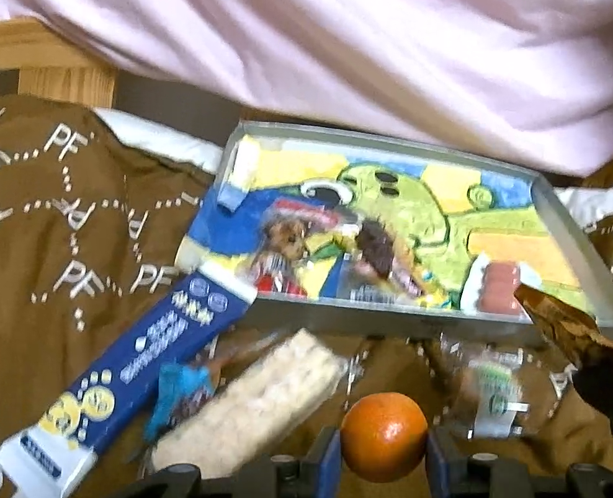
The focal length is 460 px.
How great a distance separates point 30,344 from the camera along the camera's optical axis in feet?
0.778

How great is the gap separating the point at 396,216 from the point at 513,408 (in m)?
0.228

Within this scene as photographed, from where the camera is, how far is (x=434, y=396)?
0.284 metres

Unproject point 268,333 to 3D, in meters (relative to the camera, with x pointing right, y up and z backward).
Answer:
(-0.025, -0.054, -0.294)

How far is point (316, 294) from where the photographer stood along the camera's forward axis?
336 mm

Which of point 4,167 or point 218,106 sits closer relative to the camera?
point 4,167

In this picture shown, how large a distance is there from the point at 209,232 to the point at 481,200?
30.3cm

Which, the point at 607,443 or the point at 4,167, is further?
the point at 4,167

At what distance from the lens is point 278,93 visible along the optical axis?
0.457m

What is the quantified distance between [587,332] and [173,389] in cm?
18.6

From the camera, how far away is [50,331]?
25.0cm

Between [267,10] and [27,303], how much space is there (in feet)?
1.062

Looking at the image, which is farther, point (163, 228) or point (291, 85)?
point (291, 85)

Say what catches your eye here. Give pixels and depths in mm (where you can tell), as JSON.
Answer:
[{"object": "brown cloth", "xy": [8, 268], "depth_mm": 258}, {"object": "blue packet", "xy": [144, 363], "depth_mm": 227}, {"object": "pale rice bar", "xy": [255, 405], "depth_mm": 221}, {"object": "clear-wrapped snack", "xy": [495, 393]}, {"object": "orange", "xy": [384, 436], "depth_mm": 137}]

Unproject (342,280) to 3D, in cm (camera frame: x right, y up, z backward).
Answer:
(2.6, -2.3, -33.6)

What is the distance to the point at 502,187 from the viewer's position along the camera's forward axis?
50.2cm

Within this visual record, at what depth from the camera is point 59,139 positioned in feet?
1.148

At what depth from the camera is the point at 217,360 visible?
22.5cm
